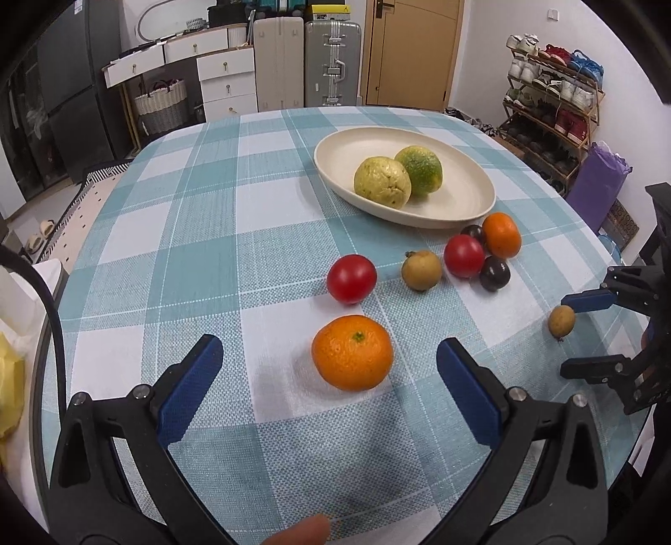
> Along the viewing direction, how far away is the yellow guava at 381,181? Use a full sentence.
From the lens, the yellow guava at 381,181 is about 0.207 m away.
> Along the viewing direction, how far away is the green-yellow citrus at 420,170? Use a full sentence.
From the lens, the green-yellow citrus at 420,170 is about 0.232 m away.
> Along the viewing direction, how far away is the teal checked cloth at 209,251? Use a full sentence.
From the lens, the teal checked cloth at 209,251 is about 0.208 m away.
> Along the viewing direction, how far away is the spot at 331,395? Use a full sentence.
From the lens, the spot at 331,395 is about 0.134 m away.
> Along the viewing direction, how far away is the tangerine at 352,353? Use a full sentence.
From the lens, the tangerine at 352,353 is about 0.113 m away.
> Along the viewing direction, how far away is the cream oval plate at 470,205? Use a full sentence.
From the lens, the cream oval plate at 470,205 is about 0.259 m away.
